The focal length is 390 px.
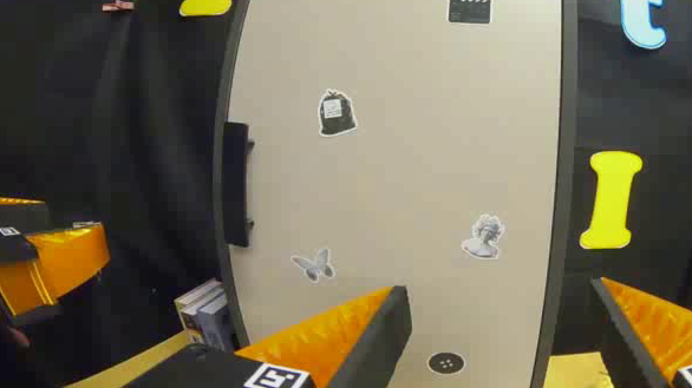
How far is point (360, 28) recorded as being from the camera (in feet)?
1.074

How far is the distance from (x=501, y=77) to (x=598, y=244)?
2.501 ft

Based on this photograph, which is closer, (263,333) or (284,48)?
(284,48)

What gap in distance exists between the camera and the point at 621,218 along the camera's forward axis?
30.58 inches

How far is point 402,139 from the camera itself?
336mm

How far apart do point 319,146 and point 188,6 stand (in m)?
0.860

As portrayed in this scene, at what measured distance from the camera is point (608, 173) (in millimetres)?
764

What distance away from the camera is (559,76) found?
28.5 cm

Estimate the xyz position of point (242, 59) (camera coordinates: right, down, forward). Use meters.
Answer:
(-0.116, -0.145, 0.364)

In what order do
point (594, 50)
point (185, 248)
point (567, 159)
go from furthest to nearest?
point (185, 248) → point (594, 50) → point (567, 159)

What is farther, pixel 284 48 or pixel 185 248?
pixel 185 248

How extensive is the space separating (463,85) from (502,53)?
0.165 feet

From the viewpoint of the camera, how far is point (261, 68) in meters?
0.360

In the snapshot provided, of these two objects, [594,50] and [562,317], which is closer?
[594,50]

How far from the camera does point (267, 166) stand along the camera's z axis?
374mm

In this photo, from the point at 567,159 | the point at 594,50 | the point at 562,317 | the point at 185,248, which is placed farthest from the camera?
the point at 185,248

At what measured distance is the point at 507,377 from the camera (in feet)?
1.225

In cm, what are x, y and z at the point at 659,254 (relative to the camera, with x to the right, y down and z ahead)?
(80.0, 23.9, 75.8)

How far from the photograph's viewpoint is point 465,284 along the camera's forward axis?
353mm

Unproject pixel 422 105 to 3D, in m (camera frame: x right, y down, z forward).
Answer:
(0.067, -0.090, 0.325)

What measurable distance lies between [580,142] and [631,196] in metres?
0.220

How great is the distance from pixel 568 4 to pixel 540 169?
18.7 centimetres

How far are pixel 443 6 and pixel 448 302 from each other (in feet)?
1.078
